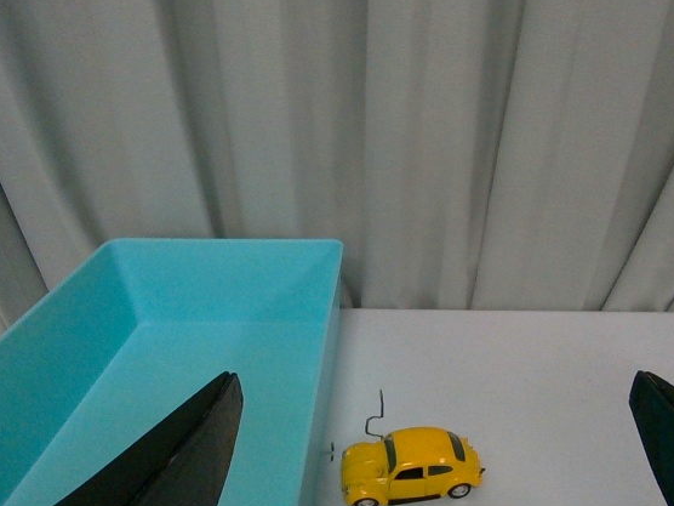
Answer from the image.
the little glossy yellow beetle toy near x=410, y=467 forward offset from the fingertips along the gripper's axis: 0.15 m.
Wrist-cam up/down from the gripper axis toward the little glossy yellow beetle toy near x=410, y=467: Down.
